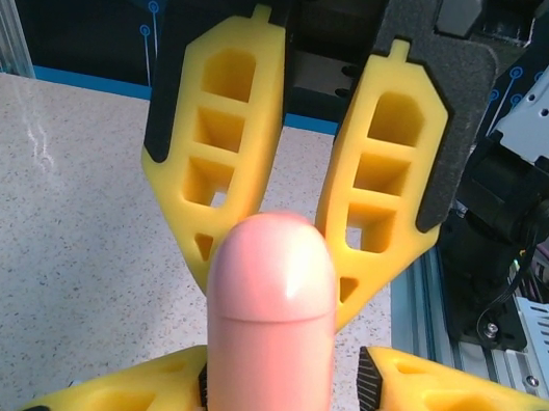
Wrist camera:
nearest to cam (the spot at x=80, y=354|the spot at x=311, y=329) ... spot at x=311, y=329
the spot at x=153, y=20–the spot at x=80, y=354 distance (cm) ... 55.4
the spot at x=506, y=21 depth from viewpoint (cm) ... 10.4
depth at the spot at x=460, y=346 (cm) ... 35.9
the spot at x=356, y=17 camera depth (cm) ... 10.7
the spot at x=153, y=20 distance to camera (cm) ... 67.4
